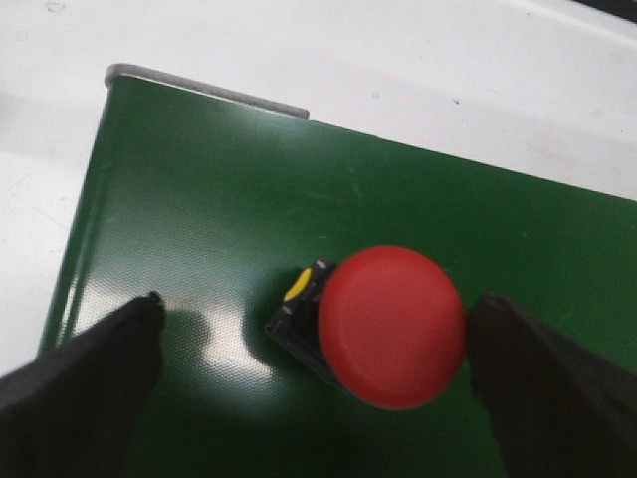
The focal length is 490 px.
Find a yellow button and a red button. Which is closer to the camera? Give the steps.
Yellow button: at (304, 278), depth: about 15.6 cm
Red button: at (392, 328), depth: about 12.0 cm
Depths: 12.0 < 15.6
Answer: red button
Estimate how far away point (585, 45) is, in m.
0.352
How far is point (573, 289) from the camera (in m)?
0.223
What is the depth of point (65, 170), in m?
0.242
